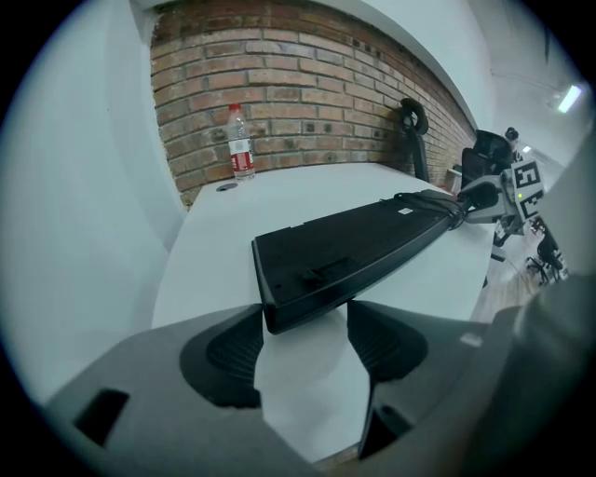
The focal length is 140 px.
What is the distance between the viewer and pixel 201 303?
0.121 m

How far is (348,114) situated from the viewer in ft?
1.494

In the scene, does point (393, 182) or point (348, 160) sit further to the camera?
point (348, 160)

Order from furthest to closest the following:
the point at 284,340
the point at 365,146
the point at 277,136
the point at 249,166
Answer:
the point at 365,146 → the point at 277,136 → the point at 249,166 → the point at 284,340

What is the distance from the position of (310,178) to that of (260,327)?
0.404 m

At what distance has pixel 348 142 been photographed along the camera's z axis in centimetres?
53.3

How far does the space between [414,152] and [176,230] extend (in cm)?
90.4

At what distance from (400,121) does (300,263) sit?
941 mm

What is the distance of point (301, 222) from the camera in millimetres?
225

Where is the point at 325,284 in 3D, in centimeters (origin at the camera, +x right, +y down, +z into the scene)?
(1.6, 3.1, 8.9)

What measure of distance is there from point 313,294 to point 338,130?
0.637m

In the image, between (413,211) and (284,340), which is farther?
(413,211)

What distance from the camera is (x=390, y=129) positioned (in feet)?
1.838

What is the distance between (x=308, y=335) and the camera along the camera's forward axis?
4.05 inches

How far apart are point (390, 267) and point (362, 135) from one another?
2.247ft

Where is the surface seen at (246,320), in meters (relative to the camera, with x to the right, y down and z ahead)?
(-0.028, 0.043, 0.063)

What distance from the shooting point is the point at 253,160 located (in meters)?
0.444

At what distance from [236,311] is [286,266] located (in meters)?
0.047

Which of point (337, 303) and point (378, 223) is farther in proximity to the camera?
point (378, 223)

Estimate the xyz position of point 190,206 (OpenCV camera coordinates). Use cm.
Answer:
(-40.9, -11.3, 43.3)

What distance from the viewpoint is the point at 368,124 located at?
50.9cm

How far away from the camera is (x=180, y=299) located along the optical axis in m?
0.121

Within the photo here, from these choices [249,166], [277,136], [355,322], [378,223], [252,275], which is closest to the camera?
[355,322]
